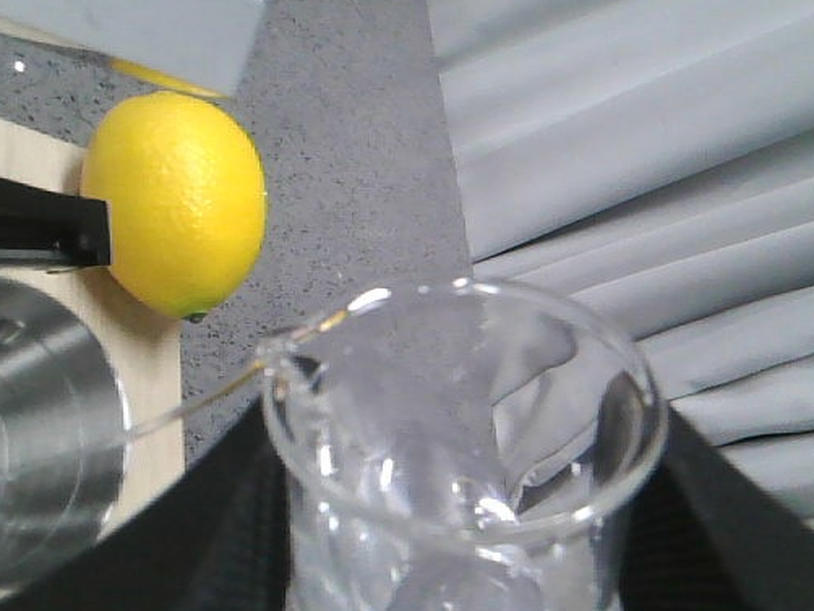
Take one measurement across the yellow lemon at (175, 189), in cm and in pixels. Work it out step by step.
Physical size ≈ 8.1 cm
Endpoints: (141, 96), (217, 303)
Size in the image = √((217 − 141)² + (303 − 96)²) = 221 px
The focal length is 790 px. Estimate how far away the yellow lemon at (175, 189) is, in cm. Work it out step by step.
Depth = focal length × physical size ÷ size in the image = 790 × 8.1 ÷ 221 = 29.0 cm
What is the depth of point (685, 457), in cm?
9.2
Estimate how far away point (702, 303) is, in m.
0.58
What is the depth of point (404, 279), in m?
0.54
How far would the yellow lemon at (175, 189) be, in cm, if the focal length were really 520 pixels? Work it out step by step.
Depth = focal length × physical size ÷ size in the image = 520 × 8.1 ÷ 221 = 19.1 cm
